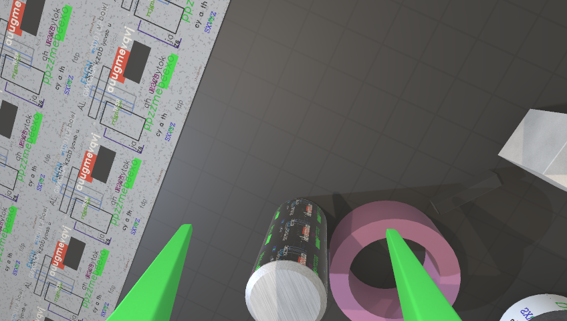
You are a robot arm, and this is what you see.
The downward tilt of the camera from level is 76 deg.
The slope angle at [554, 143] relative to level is 90 deg.
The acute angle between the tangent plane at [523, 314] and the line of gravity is 0 deg.
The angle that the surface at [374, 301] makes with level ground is 90 deg.
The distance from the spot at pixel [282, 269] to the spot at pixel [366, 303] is 143 millimetres.
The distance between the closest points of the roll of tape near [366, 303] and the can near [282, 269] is 7 millimetres.
